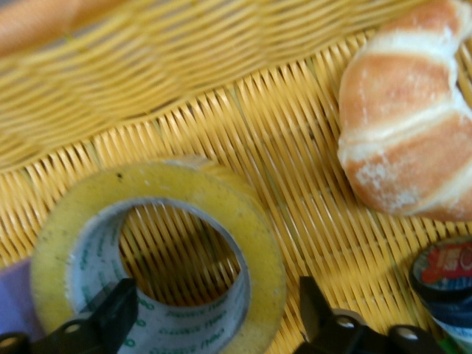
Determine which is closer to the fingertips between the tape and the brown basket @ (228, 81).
tape
